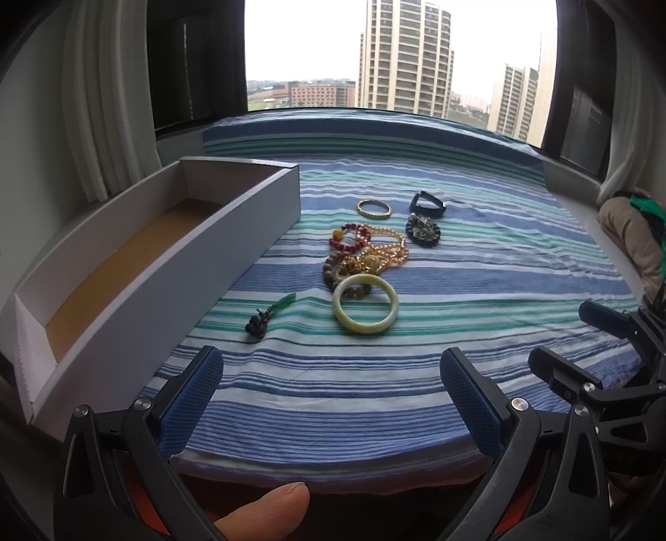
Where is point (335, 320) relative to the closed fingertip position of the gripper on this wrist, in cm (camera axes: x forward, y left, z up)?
(16.1, -0.6, -1.6)

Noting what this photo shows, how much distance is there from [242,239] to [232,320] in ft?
0.347

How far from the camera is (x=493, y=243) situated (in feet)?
1.355

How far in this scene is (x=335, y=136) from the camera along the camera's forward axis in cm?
68.9

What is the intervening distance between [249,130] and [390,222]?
542 mm

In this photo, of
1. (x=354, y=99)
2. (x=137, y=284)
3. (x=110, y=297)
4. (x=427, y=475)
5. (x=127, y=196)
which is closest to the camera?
(x=427, y=475)

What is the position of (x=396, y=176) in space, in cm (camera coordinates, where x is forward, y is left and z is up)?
(60.9, -17.0, 25.3)

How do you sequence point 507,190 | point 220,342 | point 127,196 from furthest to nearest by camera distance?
1. point 507,190
2. point 127,196
3. point 220,342

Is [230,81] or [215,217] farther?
[230,81]

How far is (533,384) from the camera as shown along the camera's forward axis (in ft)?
0.702

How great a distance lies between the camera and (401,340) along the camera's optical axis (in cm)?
27.3

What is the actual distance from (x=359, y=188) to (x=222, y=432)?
517mm

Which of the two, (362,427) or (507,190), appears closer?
(362,427)

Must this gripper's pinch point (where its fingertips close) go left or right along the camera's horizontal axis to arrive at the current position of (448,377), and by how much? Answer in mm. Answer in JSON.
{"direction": "right", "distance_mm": 52}

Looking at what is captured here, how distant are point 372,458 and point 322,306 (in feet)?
0.596

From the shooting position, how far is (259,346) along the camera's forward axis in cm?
25.8

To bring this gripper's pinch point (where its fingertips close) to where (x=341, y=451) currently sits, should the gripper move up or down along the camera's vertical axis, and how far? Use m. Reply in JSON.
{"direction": "down", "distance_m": 0.117}

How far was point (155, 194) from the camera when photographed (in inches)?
16.50

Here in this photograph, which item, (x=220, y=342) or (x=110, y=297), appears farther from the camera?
(x=110, y=297)

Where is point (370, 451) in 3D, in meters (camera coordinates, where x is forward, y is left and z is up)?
(0.184, -0.035, -0.153)

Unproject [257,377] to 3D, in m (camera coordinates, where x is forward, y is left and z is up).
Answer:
(0.232, 0.071, -0.100)

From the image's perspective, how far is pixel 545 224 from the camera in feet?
1.634

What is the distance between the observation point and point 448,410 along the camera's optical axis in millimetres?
208

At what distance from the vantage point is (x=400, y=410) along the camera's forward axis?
212 millimetres

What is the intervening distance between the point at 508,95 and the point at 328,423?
1284 millimetres

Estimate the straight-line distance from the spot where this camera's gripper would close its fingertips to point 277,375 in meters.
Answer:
0.135

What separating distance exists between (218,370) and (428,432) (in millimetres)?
197
